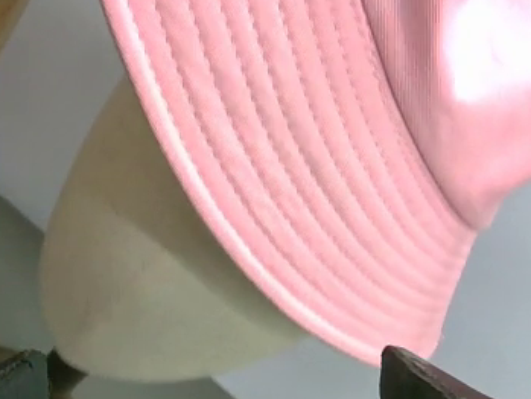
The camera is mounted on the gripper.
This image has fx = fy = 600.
How far off are the gripper fingertips from the pink cap? [mm] -> Measured at the fingertips, my distance to the pink cap is 94 mm.
